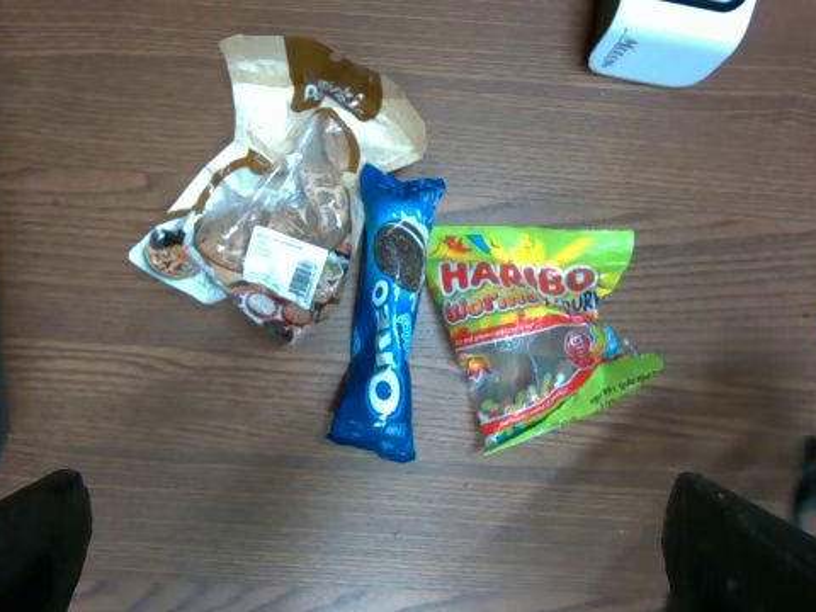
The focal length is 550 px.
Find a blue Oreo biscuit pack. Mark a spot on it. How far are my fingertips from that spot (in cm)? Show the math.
Where the fingertips would meet: at (363, 503), depth ≈ 9.5 cm
Blue Oreo biscuit pack: at (373, 424), depth ≈ 35.7 cm
Forward = object depth − fingertip depth = 35.7 − 9.5 = 26.2 cm
Right of the fingertips ≈ 0.3 cm
Down from the fingertips ≈ 4.1 cm
Straight-line distance = √(forward² + right² + down²) = √(26.2² + 0.3² + 4.1²) = 26.5 cm
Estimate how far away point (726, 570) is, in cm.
7.4
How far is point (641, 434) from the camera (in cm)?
40.7
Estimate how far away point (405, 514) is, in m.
0.394
